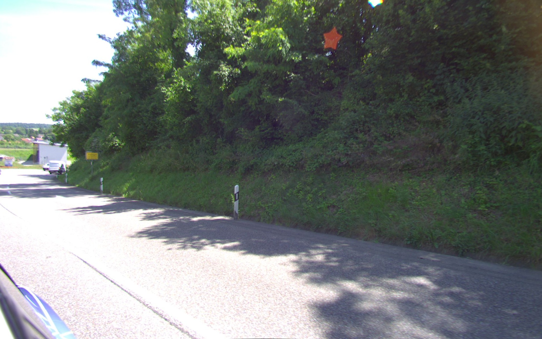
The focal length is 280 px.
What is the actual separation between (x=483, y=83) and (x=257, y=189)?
6.97 metres

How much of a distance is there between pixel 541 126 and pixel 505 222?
8.07ft

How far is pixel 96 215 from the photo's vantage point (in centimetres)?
949

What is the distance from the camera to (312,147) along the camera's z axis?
994cm

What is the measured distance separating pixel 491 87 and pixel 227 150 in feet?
31.5

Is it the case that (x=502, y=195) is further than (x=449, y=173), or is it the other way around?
(x=449, y=173)

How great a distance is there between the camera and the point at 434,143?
24.1ft

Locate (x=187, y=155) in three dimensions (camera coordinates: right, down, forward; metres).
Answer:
(-4.36, -0.71, 15.36)

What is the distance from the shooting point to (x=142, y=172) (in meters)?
19.3

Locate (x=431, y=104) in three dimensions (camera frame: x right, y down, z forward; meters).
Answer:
(4.75, -1.78, 8.13)

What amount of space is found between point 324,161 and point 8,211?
11927 millimetres

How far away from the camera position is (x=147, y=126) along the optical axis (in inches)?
876

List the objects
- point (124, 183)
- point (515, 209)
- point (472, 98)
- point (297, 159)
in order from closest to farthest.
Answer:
point (515, 209), point (472, 98), point (297, 159), point (124, 183)

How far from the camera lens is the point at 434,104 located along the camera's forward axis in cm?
822

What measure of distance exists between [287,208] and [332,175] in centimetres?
166

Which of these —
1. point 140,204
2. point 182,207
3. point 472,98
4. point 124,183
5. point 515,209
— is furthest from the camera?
point 124,183

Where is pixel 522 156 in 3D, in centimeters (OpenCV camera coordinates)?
(525, -23, 577)

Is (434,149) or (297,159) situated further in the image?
(297,159)

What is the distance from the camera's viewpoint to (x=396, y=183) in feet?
23.0

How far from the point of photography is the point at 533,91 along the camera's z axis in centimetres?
590

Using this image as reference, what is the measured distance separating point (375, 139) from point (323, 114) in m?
2.84

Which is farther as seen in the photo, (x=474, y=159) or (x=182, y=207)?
(x=182, y=207)

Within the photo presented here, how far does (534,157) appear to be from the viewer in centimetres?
559
